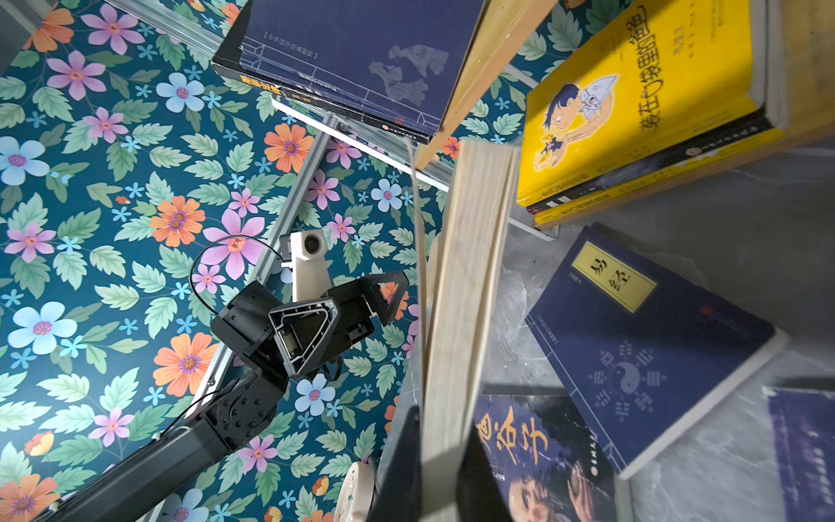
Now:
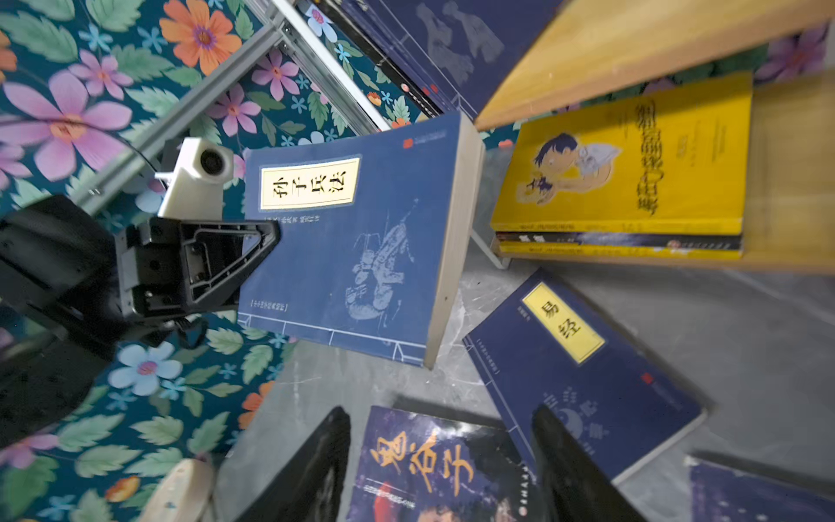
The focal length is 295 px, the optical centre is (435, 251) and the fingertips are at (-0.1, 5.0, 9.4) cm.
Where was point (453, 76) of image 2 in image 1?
[412, 101]
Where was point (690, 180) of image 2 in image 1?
[691, 73]
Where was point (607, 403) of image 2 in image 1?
[664, 347]
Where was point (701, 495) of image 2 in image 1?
[784, 428]
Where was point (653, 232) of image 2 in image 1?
[663, 148]
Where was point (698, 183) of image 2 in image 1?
[700, 72]
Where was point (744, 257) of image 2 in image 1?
[792, 130]
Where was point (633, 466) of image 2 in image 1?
[694, 410]
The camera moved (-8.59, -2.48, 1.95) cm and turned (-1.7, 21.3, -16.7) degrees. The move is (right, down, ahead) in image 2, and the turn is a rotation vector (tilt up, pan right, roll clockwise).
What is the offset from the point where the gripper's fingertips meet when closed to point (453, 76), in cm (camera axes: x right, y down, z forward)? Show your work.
In image 1: (412, 101)
Lens distortion: small
With the camera's turn undone = (412, 101) rotated by (1.7, -21.3, 16.7) degrees = (346, 61)
Disparity in x = 346 - 453 = -107 px
Pixels from centre = 346 - 435 = -89 px
Depth = (focal length * move right - pixels from centre * move ahead) / disparity = (295 * (-8.59) - (-89) * 1.95) / (-107) = (-2534.05 - (-173.55)) / (-107) = -2360.5 / (-107) = 22.1 cm
Right of the camera ≈ 1.3 cm
Down from the camera ≈ -12.4 cm
From the fingertips = (right, down, depth) - fingertips = (1.3, -12.4, 22.1) - (-0.1, 5.0, 9.4) = (1.4, -17.4, 12.7) cm
Between the fingers? no
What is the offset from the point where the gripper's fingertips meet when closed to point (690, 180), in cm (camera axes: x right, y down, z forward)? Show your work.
In image 1: (691, 73)
Lens distortion: small
With the camera's turn undone = (691, 73) rotated by (1.7, -21.3, 16.7) degrees = (573, 153)
Disparity in x = 573 - 690 = -117 px
Pixels from centre = 573 - 435 = 138 px
Depth = (focal length * move right - pixels from centre * move ahead) / disparity = (295 * (-8.59) - 138 * 1.95) / (-117) = (-2534.05 - 269.1) / (-117) = -2803.15 / (-117) = 24.0 cm
Right of the camera ≈ 20.8 cm
Down from the camera ≈ -5.4 cm
From the fingertips = (right, down, depth) - fingertips = (20.8, -5.4, 24.0) - (-0.1, 5.0, 9.4) = (20.9, -10.4, 14.6) cm
Between the fingers? no
